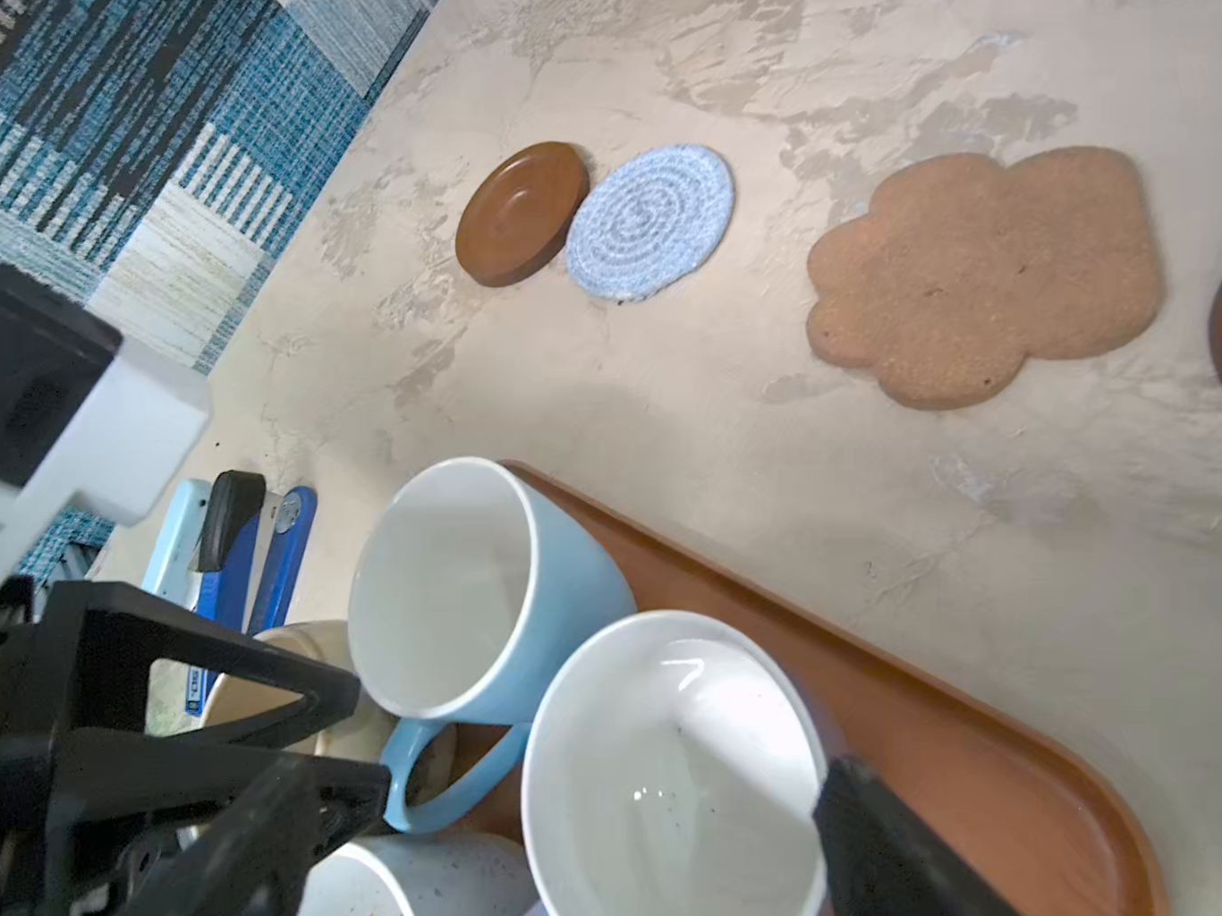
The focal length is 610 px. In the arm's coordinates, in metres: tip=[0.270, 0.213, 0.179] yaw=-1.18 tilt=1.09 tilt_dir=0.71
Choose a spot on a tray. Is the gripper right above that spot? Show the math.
Tray: pixel (1027, 813)
Spot straight below the gripper: (790, 814)
Gap right in the picture ≈ 0.068 m
Gap up in the picture ≈ -0.001 m
Picture right, in the arm's axes = (cos(yaw), sin(yaw)) = (cos(-1.18), sin(-1.18)) = (0.381, -0.925)
Picture up, in the arm's axes = (-sin(yaw), cos(yaw)) = (0.925, 0.381)
Move = gap right × picture right + gap up × picture up = 0.068 × (0.381, -0.925) + (-0.001) × (0.925, 0.381) = (0.025, -0.063) m
New position = tip + move = (0.270, 0.213) + (0.025, -0.063) = (0.295, 0.150) m
Length of the move = √(0.025² + (-0.063)²) = 0.068 m
Lined up (within 0.02 m)? 0.068 ≥ 0.02, so no
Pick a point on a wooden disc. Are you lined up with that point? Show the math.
Wooden disc: pixel (514, 224)
Spot straight below the gripper: (790, 814)
Gap right in the picture ≈ -0.124 m
Gap up in the picture ≈ 0.344 m
Picture right, in the arm's axes = (cos(yaw), sin(yaw)) = (cos(-1.18), sin(-1.18)) = (0.381, -0.925)
Picture up, in the arm's axes = (-sin(yaw), cos(yaw)) = (0.925, 0.381)
Move = gap right × picture right + gap up × picture up = -0.124 × (0.381, -0.925) + 0.344 × (0.925, 0.381) = (0.271, 0.246) m
New position = tip + move = (0.270, 0.213) + (0.271, 0.246) = (0.541, 0.459) m
Length of the move = √(0.271² + 0.246²) = 0.366 m
Lined up (within 0.02 m)? 0.366 ≥ 0.02, so no
